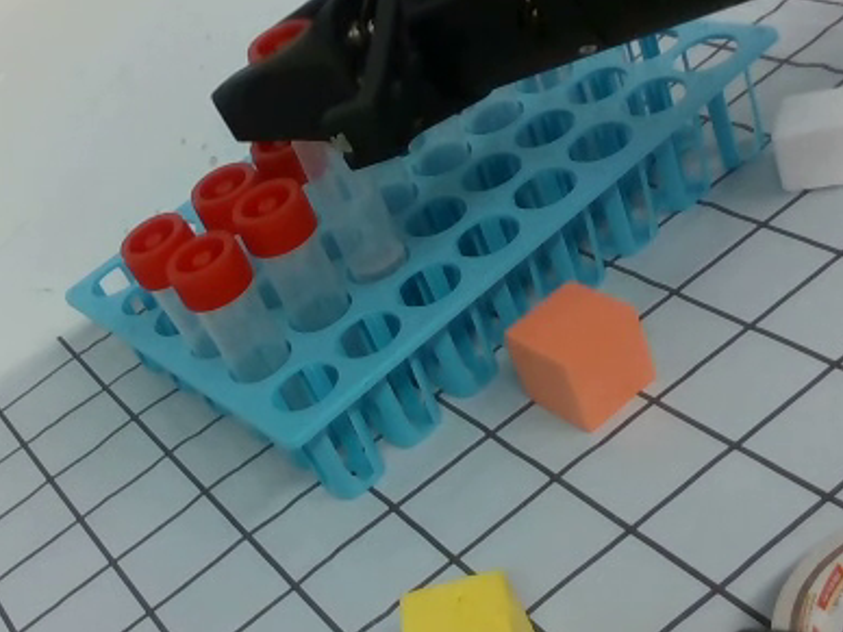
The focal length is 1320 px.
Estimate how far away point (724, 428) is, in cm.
46.5
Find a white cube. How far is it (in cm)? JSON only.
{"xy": [822, 137], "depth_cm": 53.5}
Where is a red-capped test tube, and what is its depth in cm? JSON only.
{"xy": [368, 222], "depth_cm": 52.2}
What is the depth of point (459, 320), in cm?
51.9
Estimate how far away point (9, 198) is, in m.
0.671
